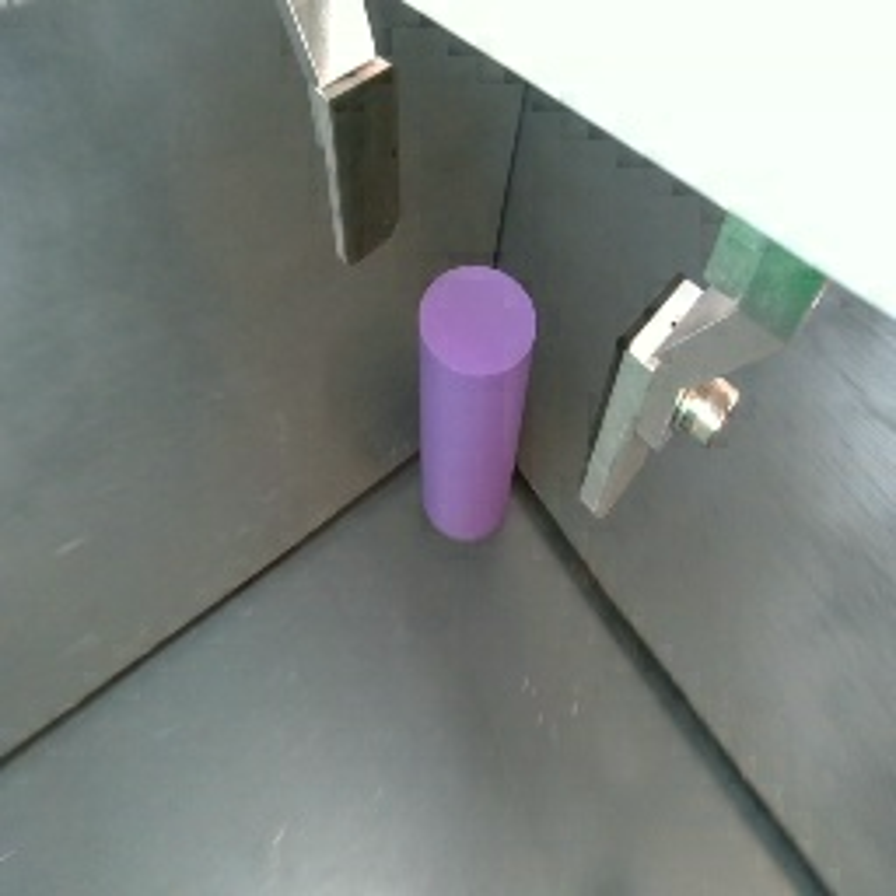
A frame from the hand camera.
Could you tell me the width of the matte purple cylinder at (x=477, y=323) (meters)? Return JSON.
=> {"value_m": 0.045}
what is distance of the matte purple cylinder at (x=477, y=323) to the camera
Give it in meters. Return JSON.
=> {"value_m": 0.231}
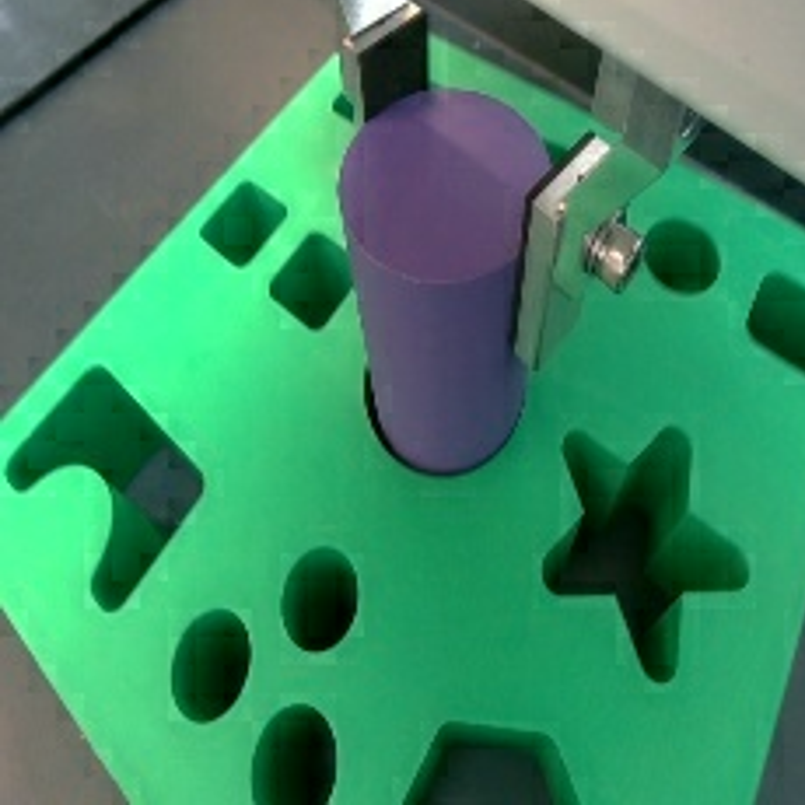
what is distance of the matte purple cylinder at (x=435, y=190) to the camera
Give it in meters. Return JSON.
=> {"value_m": 0.124}
